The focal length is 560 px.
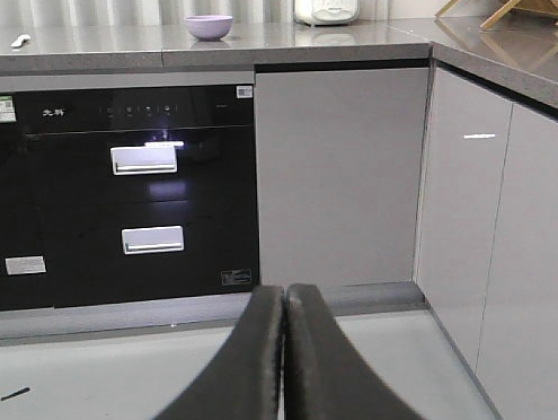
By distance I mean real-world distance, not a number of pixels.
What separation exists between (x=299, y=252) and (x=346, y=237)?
145 mm

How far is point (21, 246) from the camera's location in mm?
1530

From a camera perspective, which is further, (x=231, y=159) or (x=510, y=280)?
(x=231, y=159)

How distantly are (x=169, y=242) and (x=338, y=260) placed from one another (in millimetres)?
494

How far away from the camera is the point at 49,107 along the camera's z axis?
4.558 ft

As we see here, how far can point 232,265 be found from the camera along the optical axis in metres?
1.630

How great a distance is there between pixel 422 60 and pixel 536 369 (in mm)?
791

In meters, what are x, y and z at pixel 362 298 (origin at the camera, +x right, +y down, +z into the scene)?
(0.257, 0.273, 1.735)

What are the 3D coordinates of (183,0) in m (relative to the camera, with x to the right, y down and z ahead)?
(-0.329, -0.720, 1.906)

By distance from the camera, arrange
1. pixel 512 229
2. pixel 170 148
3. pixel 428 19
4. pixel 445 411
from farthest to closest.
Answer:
pixel 428 19, pixel 170 148, pixel 445 411, pixel 512 229

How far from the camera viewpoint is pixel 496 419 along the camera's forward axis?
1.328 metres

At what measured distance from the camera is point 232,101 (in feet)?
4.687

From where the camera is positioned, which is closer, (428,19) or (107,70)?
(107,70)

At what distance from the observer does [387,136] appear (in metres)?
1.510

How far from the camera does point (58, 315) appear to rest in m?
1.629

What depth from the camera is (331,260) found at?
166.1cm

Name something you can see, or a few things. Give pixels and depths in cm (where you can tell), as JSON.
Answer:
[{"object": "cabinet fronts", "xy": [338, 171], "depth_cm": 154.0}, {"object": "L-shaped bench", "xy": [298, 46]}]

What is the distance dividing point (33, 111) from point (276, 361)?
1458 millimetres
